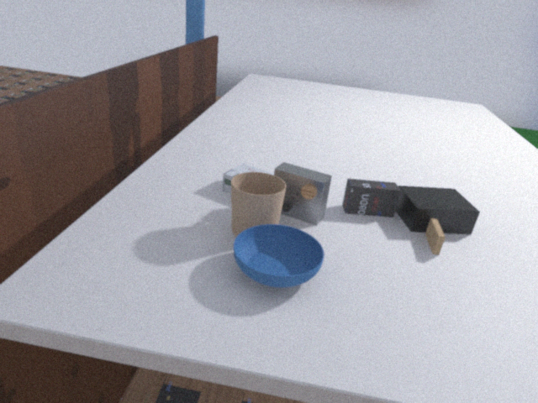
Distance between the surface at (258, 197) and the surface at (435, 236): 0.308 m
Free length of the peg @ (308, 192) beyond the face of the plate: 0.008 m
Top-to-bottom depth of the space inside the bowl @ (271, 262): 0.034 m
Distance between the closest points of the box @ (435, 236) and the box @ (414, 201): 0.008 m
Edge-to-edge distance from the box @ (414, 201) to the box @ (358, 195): 0.011 m
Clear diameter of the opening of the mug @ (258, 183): 0.085 m
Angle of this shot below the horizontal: 27 degrees
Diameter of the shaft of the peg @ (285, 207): 0.017 m
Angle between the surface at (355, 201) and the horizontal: 90 degrees
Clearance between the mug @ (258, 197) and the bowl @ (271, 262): 0.006 m
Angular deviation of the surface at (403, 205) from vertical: 0 degrees
